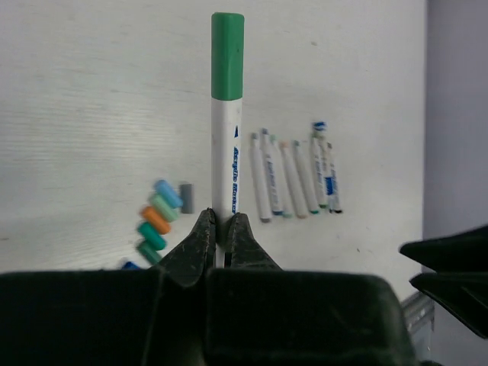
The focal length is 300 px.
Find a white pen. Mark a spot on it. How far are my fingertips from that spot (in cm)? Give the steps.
Where the fingertips would meet: pixel (227, 219), depth ~ 14.9 cm
White pen: pixel (256, 155), depth ~ 36.2 cm
Ahead = object depth - fingertip depth = 36.2 - 14.9 = 21.3 cm
Right of the fingertips ~ 2.7 cm
Down from the fingertips ~ -5.3 cm
Total distance = sqrt(ahead**2 + right**2 + down**2) = sqrt(21.3**2 + 2.7**2 + (-5.3)**2) = 22.1 cm
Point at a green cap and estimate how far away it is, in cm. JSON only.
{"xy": [227, 24], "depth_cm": 10.5}
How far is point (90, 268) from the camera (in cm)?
26.1
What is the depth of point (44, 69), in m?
0.23
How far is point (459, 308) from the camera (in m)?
0.26
